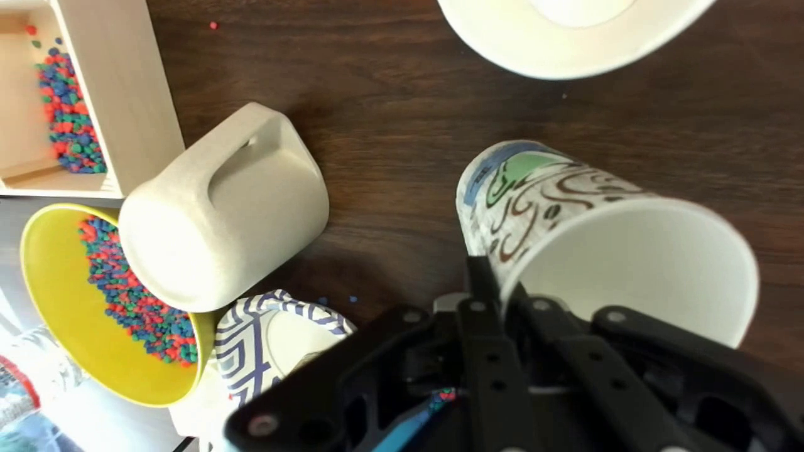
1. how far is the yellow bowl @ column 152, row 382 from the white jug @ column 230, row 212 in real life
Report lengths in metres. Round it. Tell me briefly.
~0.23m
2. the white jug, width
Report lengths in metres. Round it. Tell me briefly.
The white jug: about 0.08m.
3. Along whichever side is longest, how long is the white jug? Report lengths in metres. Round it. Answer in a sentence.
It comes to about 0.12m.
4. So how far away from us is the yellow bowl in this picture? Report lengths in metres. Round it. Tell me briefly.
Around 0.39m.
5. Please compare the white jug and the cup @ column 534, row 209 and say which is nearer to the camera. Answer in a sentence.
The closer one is the cup.
